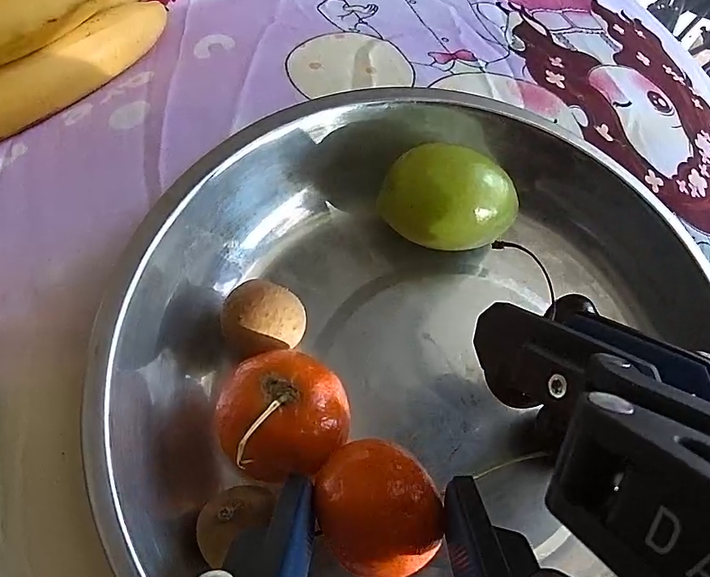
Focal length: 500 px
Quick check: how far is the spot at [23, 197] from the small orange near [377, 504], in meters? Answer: 0.175 m
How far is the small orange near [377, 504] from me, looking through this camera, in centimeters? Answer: 10.4 cm
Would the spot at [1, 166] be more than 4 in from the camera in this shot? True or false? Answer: True
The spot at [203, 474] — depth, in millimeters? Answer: 133 mm
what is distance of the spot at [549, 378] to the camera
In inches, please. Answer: 3.9 in
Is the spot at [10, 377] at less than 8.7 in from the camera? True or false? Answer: True
